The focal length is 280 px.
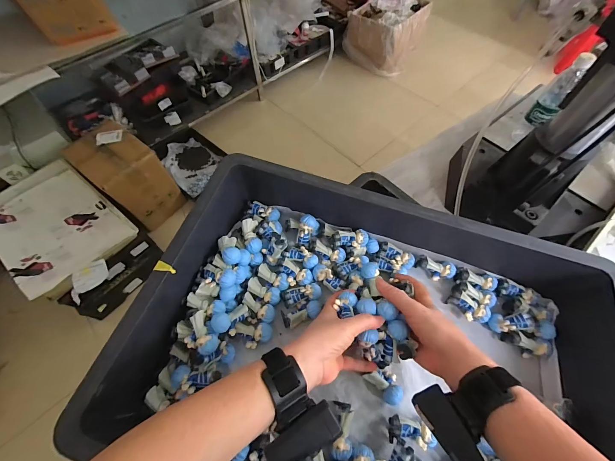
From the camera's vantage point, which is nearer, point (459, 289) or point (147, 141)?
point (459, 289)

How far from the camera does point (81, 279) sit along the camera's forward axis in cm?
96.2

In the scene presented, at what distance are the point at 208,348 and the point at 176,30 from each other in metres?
1.950

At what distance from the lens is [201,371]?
1.219ft

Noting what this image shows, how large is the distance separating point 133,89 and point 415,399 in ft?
5.734

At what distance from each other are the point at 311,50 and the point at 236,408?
7.348 feet

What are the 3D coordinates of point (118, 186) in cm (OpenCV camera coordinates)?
(-78.3, -18.1, 115.3)

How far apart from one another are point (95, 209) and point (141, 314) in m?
1.156

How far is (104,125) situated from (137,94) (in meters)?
0.298

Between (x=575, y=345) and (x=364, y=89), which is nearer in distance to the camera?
(x=575, y=345)

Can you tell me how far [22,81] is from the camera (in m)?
1.047

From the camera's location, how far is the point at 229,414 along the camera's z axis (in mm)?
238

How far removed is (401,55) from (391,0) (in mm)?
428

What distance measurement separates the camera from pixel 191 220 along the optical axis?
0.387m

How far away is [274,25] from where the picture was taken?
1.740 m

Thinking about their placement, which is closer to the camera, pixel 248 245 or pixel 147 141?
pixel 248 245

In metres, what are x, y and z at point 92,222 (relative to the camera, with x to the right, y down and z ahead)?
(-0.903, -0.034, 1.167)

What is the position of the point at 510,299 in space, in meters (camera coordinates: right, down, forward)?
(0.331, 0.113, 0.455)

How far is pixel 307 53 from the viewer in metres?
1.937

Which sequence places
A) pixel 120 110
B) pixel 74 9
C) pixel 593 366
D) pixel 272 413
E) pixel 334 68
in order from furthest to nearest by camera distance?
pixel 334 68, pixel 120 110, pixel 74 9, pixel 593 366, pixel 272 413

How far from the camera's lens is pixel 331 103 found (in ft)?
7.195

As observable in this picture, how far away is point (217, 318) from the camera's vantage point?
1.277 ft

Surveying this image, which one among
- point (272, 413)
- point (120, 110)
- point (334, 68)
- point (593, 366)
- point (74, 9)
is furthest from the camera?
point (334, 68)
